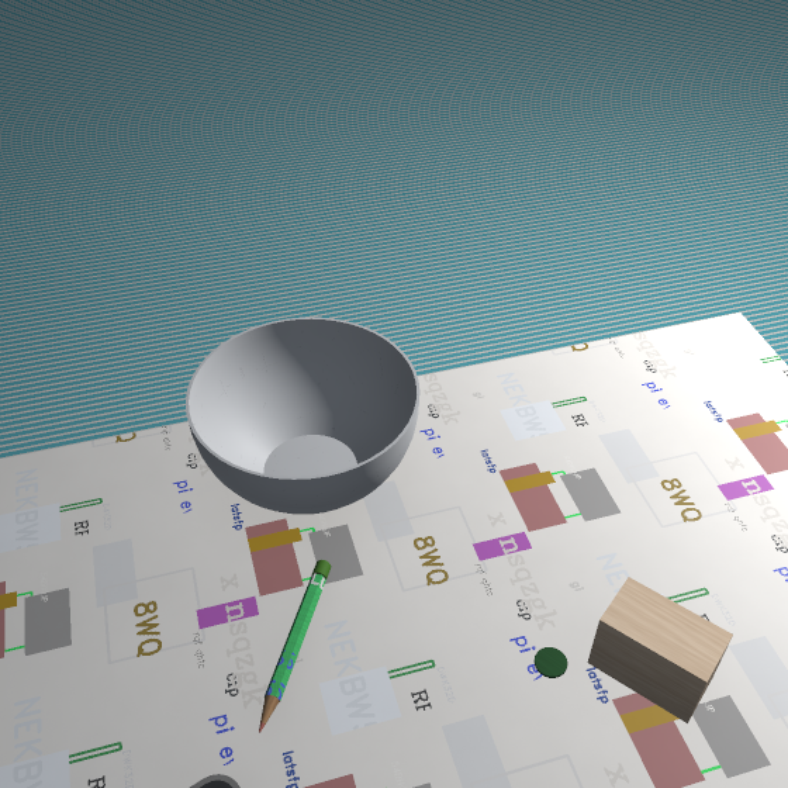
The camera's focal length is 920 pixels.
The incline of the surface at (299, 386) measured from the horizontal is 55°.
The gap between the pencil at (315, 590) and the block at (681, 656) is 6.4 inches.
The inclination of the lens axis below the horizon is 44°.
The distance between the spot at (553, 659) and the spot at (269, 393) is 10.4 inches.
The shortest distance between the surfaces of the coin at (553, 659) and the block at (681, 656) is 0.5 inches.
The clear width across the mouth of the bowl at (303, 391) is 5.6 inches.
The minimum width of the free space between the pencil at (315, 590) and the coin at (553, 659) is 5.2 inches.
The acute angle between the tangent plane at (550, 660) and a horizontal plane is 0°.
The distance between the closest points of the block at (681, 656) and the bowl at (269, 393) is 5.9 inches.
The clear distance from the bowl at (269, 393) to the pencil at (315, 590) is 1.1 inches.
